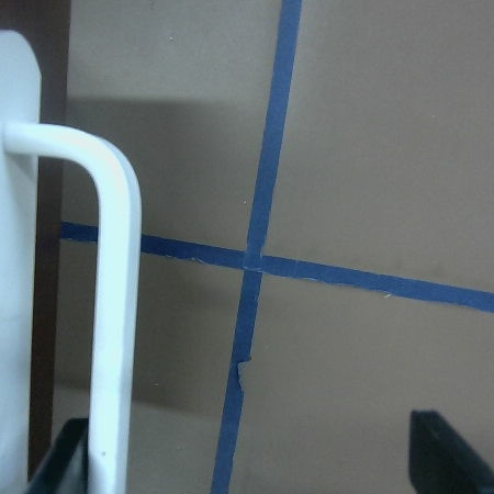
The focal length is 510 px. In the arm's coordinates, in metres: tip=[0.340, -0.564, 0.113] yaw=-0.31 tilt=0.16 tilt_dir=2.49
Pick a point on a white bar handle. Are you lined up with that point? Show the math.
White bar handle: pixel (9, 139)
Where the gripper would land: (269, 339)
Gap right in the image: about -0.057 m
Gap up in the image: about 0.087 m
Image right, in the arm's axes = (cos(yaw), sin(yaw)) = (cos(-0.31), sin(-0.31)) = (0.952, -0.305)
Image up, in the arm's axes = (-sin(yaw), cos(yaw)) = (0.305, 0.952)
Move = gap right * image right + gap up * image up = -0.057 * (0.952, -0.305) + 0.087 * (0.305, 0.952) = (-0.028, 0.100) m
Target = tip + move = (0.340, -0.564) + (-0.028, 0.100) = (0.312, -0.464) m
Distance to move = sqrt((-0.028)^2 + 0.100^2) = 0.104 m
Lined up (within 0.02 m)? 0.104 >= 0.02, so no
